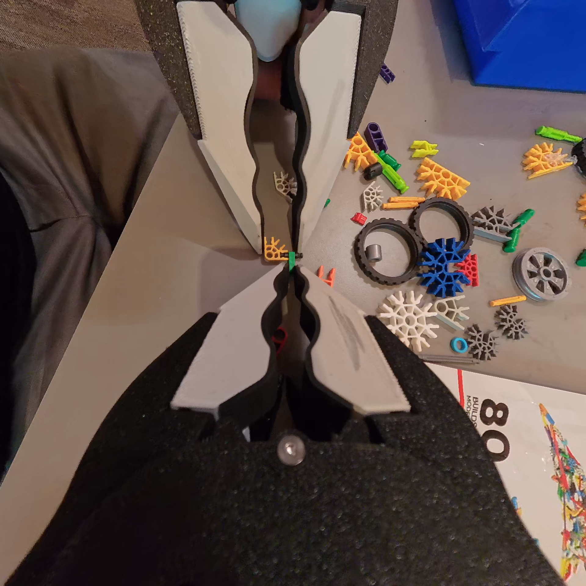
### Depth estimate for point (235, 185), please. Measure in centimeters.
Maybe 12 centimeters.

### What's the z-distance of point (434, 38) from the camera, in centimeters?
I'd say 21 centimeters.

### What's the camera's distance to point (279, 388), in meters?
Close to 0.14 meters.

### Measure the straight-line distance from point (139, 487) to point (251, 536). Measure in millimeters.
Roughly 23 millimeters in a straight line.

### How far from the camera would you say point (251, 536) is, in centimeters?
The camera is 4 centimeters from point (251, 536).

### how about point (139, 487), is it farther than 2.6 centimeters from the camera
yes

